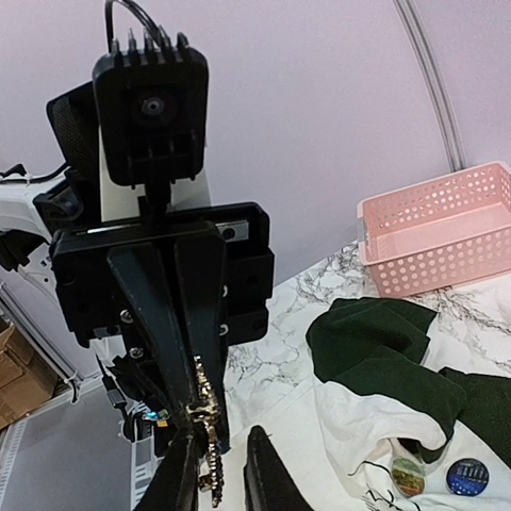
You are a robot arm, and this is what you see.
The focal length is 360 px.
1. In the direction the fingers point, how far is the round blue badge located at (467, 474) ahead of the jaws, in cm? A rough figure will do. Digits only.
7
2. The round blue badge located at (467, 474), relative to the gripper: left side or right side?
right
3. The round blue badge located at (467, 474) relative to the end effector axis, up/down, as seen from the wrist camera, in cm? A rough figure will do. Digits only. Use signs: + is down.
20
